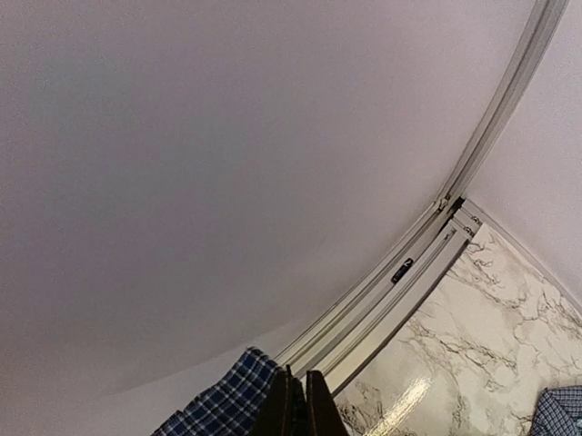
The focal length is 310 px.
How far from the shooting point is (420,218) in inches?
17.39

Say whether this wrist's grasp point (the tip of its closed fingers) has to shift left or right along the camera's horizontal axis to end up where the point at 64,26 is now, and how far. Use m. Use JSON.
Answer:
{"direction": "left", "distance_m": 0.056}

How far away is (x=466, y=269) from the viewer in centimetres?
38.3

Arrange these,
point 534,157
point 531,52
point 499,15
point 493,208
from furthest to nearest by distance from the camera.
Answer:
1. point 493,208
2. point 534,157
3. point 531,52
4. point 499,15

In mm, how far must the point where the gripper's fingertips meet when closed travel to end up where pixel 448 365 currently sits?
315

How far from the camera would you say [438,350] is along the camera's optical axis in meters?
0.328

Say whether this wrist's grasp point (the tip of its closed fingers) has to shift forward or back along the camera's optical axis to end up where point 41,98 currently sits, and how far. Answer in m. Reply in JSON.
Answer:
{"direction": "back", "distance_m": 0.038}

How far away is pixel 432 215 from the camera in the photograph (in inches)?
17.72

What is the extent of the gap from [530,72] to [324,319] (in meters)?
0.400

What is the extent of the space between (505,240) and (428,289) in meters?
0.168

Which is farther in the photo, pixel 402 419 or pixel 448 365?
pixel 448 365

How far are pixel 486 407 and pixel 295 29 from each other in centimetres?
42.5

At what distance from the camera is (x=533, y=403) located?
27.7cm

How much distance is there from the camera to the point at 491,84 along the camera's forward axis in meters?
0.270

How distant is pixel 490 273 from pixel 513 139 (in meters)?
0.193

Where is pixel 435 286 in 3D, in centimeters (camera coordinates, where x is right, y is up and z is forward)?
(18.5, -8.4, 37.7)

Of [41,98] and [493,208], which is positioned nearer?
[41,98]

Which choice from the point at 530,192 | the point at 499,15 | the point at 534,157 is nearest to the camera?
the point at 499,15

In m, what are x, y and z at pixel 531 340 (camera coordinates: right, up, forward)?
(0.331, -0.164, 0.324)

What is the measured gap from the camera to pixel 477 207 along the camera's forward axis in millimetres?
451

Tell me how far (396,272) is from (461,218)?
0.156 m

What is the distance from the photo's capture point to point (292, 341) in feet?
1.138

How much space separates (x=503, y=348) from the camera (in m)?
0.323

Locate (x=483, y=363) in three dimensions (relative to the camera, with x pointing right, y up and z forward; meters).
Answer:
(0.238, -0.179, 0.314)

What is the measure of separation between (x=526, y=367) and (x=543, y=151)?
291 millimetres

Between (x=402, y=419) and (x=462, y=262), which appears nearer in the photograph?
(x=402, y=419)

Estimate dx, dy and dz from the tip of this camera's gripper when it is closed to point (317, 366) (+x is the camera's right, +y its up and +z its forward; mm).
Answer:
(23, -112, 236)
